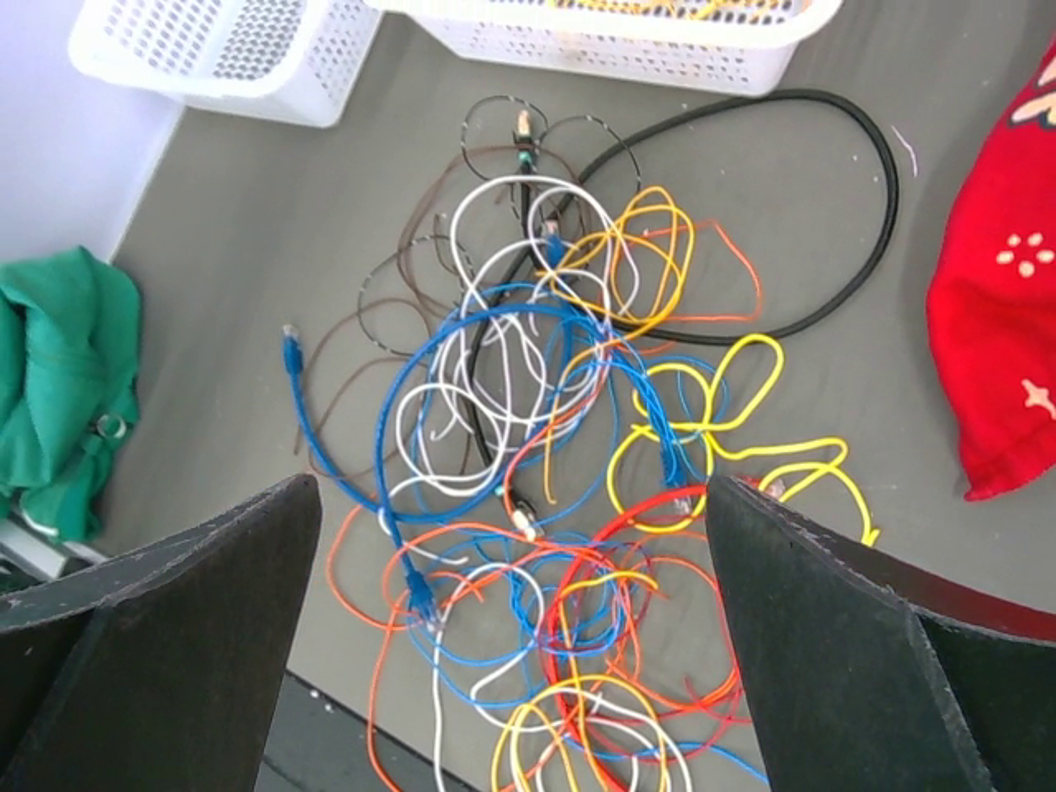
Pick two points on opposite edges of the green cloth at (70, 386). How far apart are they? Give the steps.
Physical size ≈ 25.4 cm
Endpoints: (70, 251), (70, 538)
Apparent size = 538 - 251 = 287 px
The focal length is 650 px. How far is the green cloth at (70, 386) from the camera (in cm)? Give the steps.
Distance = focal length * physical size / apparent size = 650 * 25.4 / 287 = 57.5 cm
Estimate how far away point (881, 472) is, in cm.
39.1
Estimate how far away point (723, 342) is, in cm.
43.5
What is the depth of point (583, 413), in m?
0.454
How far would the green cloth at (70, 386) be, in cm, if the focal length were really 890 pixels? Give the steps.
Distance = focal length * physical size / apparent size = 890 * 25.4 / 287 = 78.8 cm
